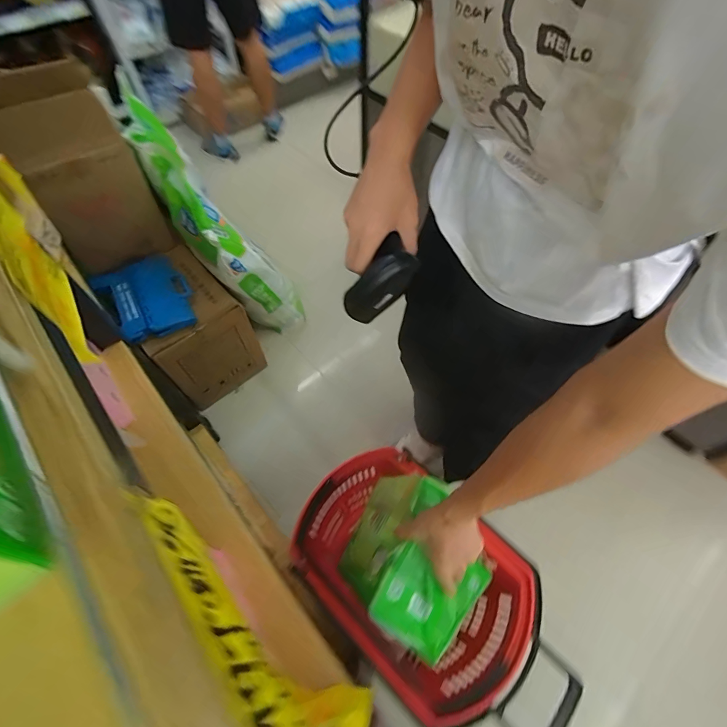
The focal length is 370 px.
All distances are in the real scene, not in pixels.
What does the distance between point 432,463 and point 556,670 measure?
0.554m

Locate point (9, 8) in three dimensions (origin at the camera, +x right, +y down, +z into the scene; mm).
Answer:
(-1415, -1420, 1493)

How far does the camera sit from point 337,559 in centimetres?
98.4

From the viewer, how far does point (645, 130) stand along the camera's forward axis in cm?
21.1

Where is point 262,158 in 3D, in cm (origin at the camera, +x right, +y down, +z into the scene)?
(-50.7, -102.8, 187.2)

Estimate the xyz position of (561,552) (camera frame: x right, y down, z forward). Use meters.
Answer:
(0.927, 0.881, 1.746)

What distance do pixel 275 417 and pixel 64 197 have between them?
2.823ft

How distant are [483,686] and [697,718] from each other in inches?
44.31

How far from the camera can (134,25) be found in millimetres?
1624

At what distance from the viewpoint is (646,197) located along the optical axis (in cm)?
23.6

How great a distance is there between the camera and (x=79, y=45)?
1672mm

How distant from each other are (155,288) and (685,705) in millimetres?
2064

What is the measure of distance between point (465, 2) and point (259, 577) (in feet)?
2.302

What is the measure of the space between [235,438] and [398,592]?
91.2 cm

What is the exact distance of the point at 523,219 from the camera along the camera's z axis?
40.6 centimetres

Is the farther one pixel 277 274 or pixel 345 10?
pixel 345 10

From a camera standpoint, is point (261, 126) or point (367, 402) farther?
point (261, 126)

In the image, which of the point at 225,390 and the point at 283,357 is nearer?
the point at 225,390

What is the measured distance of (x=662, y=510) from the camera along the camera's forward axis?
164.8cm

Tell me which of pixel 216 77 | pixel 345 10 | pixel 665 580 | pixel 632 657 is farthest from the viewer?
pixel 345 10

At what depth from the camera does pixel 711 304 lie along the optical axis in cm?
21.2

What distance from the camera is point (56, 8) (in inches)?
61.67

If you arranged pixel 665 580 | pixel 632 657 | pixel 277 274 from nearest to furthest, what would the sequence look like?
pixel 277 274
pixel 632 657
pixel 665 580
